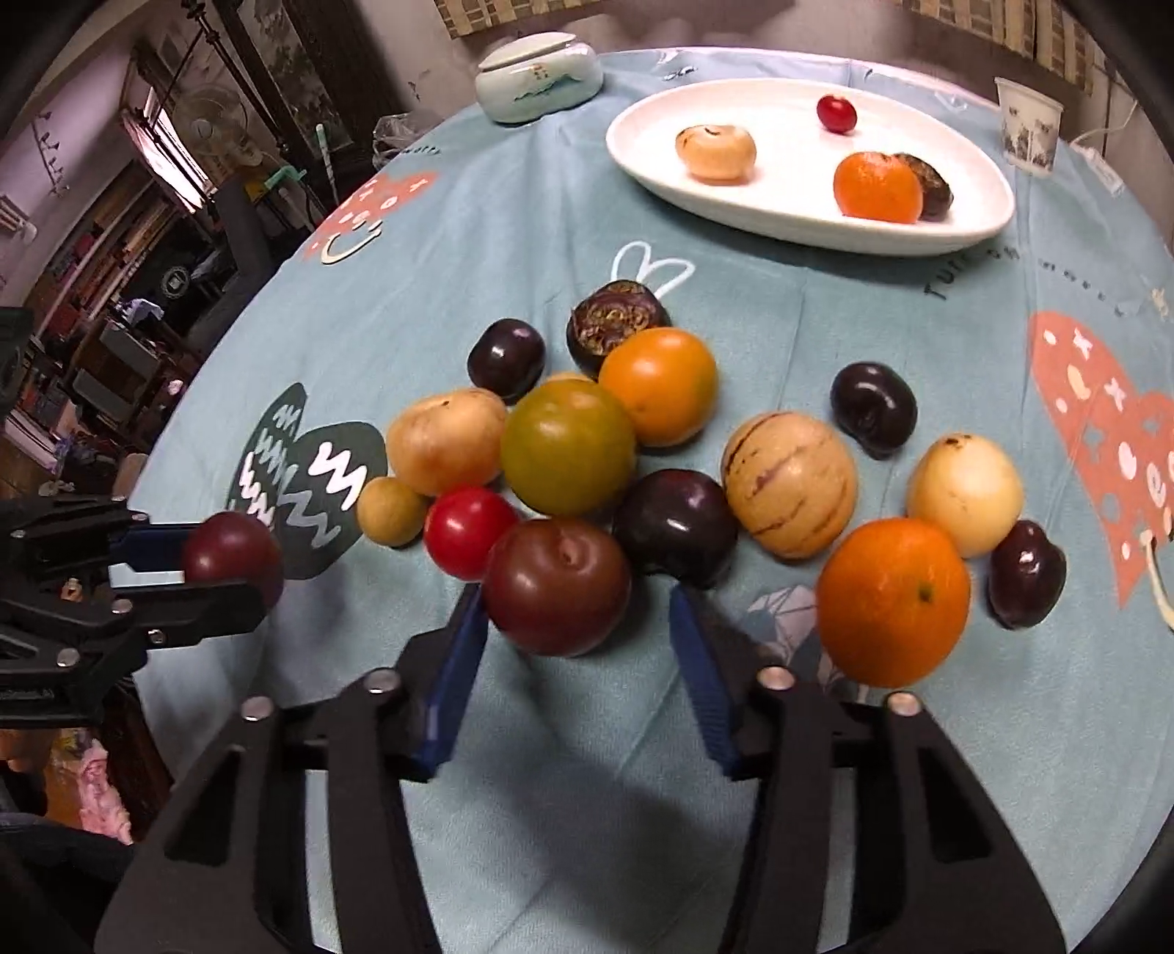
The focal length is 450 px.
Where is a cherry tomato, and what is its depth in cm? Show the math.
Position in the image: (467, 521)
Edge pixels: (439, 568), (490, 490)
Size in pixels = √((490 - 439)² + (568 - 490)²) = 93 px
Physical size ≈ 2.9 cm
Distance = focal length × physical size / size in pixels = 450 × 2.9 / 93 = 14.0 cm
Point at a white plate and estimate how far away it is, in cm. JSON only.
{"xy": [792, 124], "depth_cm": 23.0}
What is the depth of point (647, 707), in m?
0.115
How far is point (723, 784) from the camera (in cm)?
9.9
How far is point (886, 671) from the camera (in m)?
0.083
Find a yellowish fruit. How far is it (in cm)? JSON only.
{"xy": [789, 472], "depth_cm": 10.0}
